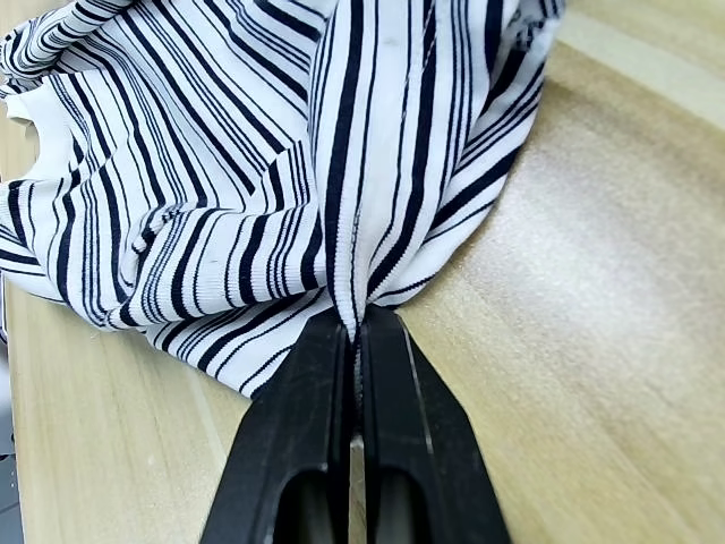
> How far back from the lens is pixel (x=333, y=151)? Answer in cm. Roughly is fine. Answer in a sentence.
Its depth is about 9cm.
> Pixel (x=465, y=79) or pixel (x=263, y=119): which one is farther away from the camera? Answer in a sentence.
I'd go with pixel (x=263, y=119).
> Need depth of pixel (x=493, y=252) from the camera. Answer in cm. Roughly is fine. Tell me briefly.
Maybe 9cm.
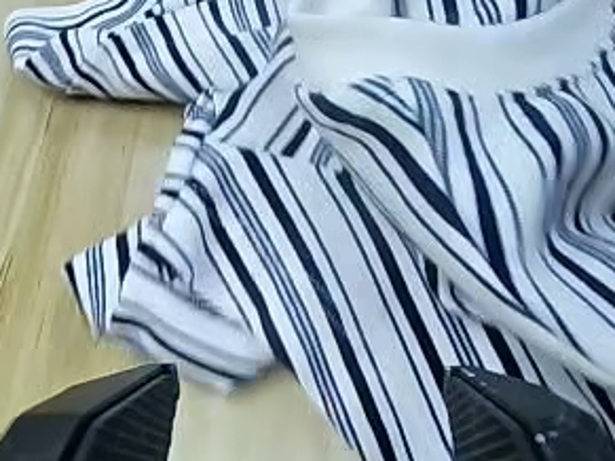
> How far back from the lens is pixel (x=176, y=166)? Answer in cm. Roughly is fine. Answer in a sentence.
Its depth is about 23cm.
> Pixel (x=195, y=106) or pixel (x=231, y=290): which one is farther away from the camera? Answer in a sentence.
I'd go with pixel (x=195, y=106).
> Need depth of pixel (x=123, y=447) from the camera. Answer in cm. Roughly is fine. Tell me briefly.
Maybe 8cm.
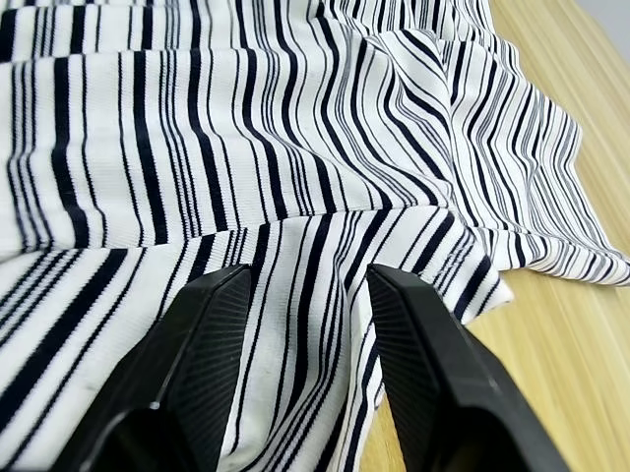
> How far back from the lens is pixel (x=233, y=302)? Answer in cm. Roughly is fine. Answer in a sentence.
Its depth is about 8cm.
> Pixel (x=184, y=148) or pixel (x=124, y=261): which one is farther away from the camera? Answer in a sentence.
I'd go with pixel (x=184, y=148).
> Need depth of pixel (x=352, y=231) from the camera. Answer in cm. Roughly is fine. Tell me briefly.
Maybe 13cm.
